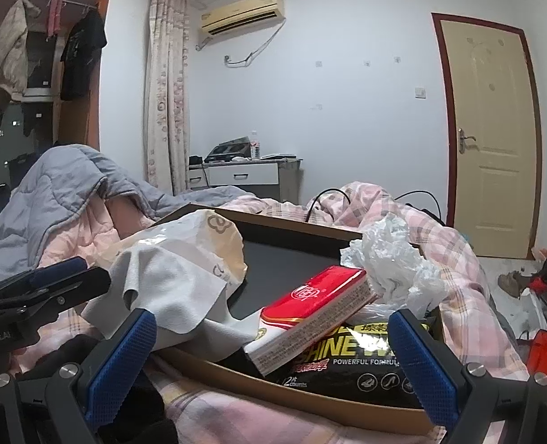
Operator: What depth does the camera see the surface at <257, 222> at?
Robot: 36.8 centimeters
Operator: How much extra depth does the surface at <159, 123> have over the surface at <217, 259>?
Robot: 161.3 centimeters
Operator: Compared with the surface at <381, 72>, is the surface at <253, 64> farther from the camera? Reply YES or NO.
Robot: YES
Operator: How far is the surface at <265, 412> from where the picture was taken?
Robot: 13.5 centimeters
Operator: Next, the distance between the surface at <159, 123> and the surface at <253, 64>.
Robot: 102.4 centimeters
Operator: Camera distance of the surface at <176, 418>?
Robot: 12.5 centimeters
